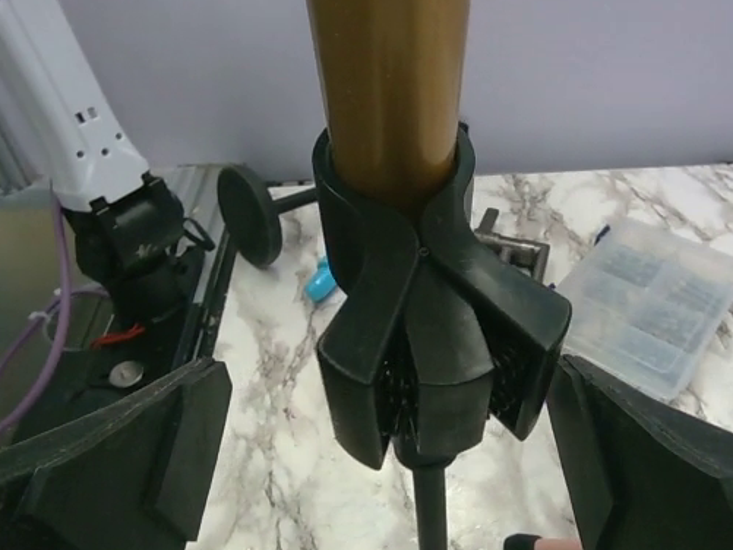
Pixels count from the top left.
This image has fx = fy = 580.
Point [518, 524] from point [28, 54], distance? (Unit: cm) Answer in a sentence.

My estimate is 47.2 cm.

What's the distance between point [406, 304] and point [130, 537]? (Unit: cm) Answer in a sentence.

I get 6.5 cm.

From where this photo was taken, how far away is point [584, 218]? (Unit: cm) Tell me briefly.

Maybe 67.2 cm.

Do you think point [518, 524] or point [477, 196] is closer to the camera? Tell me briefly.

Should be point [518, 524].

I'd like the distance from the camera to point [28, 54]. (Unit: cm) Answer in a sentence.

The camera is 41.0 cm from point [28, 54].

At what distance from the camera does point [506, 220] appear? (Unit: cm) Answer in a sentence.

The camera is 67.8 cm from point [506, 220].

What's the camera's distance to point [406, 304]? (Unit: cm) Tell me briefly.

11.7 cm or so.

